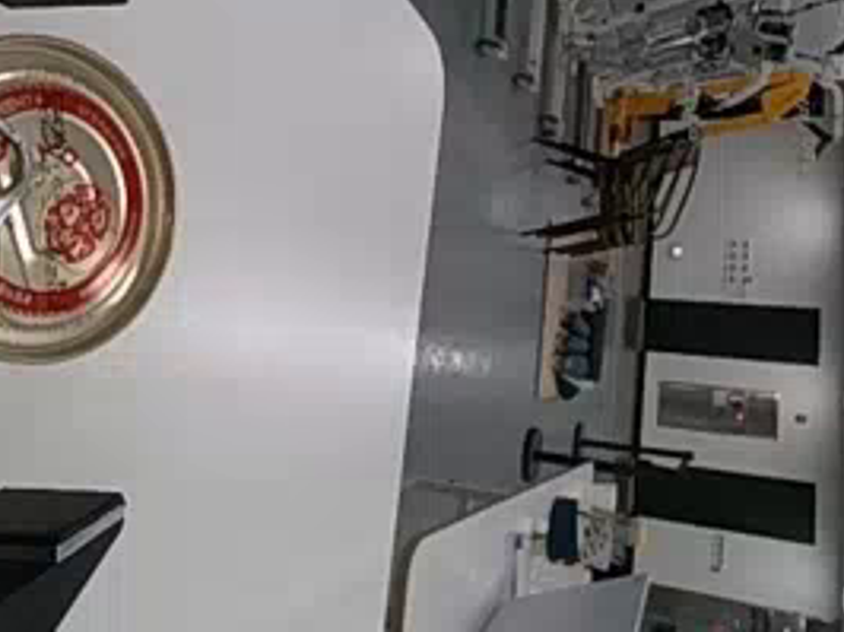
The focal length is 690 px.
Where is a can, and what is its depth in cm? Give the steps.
Location: (33, 195)
Endpoints: (28, 36), (28, 360)
Apparent size = 360 - 36 = 324 px
Real size ≈ 7.5 cm
Distance = focal length * real size / apparent size = 690 * 7.5 / 324 = 16.0 cm
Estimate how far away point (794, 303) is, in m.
7.646
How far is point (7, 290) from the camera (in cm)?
15.4
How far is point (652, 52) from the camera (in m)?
3.802
